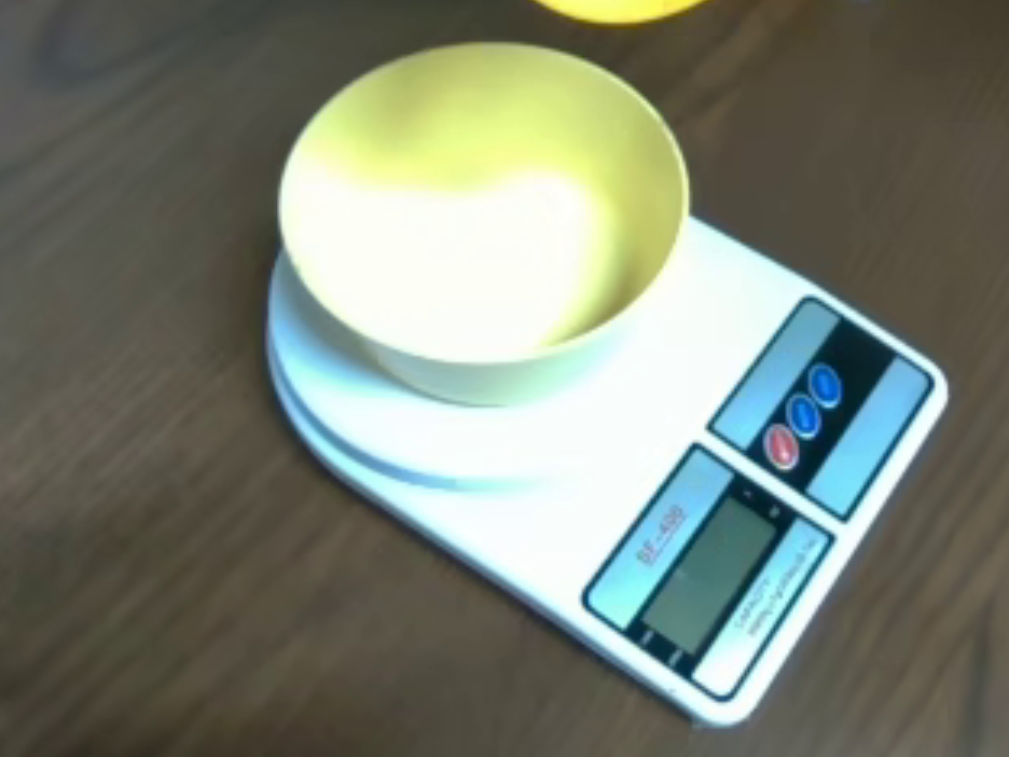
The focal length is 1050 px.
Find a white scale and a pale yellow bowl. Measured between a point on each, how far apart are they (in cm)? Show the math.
White scale: at (661, 499), depth ~ 33.8 cm
Pale yellow bowl: at (483, 192), depth ~ 35.8 cm
Offset in the image plane ~ 12.1 cm
Depth offset = 35.8 - 33.8 = 2.0 cm
Distance = sqrt(offset in the image plane**2 + depth offset**2) = sqrt(12.1**2 + 2.0**2) = 12.3 cm
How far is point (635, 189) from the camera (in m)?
0.339
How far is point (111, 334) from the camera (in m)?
0.381
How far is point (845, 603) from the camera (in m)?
0.348
